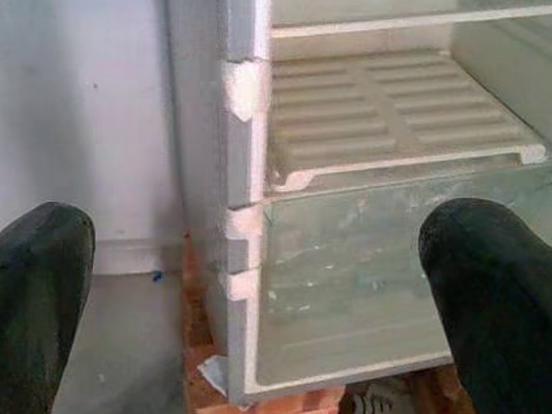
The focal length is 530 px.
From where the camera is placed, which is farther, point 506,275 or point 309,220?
point 309,220

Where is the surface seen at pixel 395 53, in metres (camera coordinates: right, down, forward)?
(0.166, -0.216, 0.761)

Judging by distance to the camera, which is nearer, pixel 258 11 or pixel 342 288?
pixel 258 11

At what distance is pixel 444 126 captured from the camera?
615mm

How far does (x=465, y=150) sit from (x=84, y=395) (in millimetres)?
688

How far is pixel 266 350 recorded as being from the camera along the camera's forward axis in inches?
25.89

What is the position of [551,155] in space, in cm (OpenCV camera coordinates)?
(30.2, -5.7, 61.6)

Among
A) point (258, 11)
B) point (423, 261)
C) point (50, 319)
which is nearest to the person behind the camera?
point (50, 319)

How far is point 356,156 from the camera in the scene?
559 millimetres

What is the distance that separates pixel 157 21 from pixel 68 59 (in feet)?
0.480

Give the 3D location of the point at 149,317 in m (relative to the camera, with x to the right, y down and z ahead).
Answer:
(-0.235, 0.206, 0.969)

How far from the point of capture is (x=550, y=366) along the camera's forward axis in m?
0.069

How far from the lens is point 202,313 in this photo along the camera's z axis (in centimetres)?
84.4

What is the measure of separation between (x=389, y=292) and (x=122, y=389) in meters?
0.467

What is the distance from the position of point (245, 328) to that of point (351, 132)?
0.239 meters

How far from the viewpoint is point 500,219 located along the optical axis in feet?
0.301

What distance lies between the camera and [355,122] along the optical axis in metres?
0.609

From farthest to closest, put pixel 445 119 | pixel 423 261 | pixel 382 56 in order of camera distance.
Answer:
1. pixel 382 56
2. pixel 445 119
3. pixel 423 261

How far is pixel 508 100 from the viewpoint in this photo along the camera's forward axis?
0.686m

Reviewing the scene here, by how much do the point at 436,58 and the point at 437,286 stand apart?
2.341 feet

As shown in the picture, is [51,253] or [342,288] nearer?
[51,253]

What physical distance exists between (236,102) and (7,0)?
1.680ft

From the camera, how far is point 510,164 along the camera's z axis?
605 millimetres
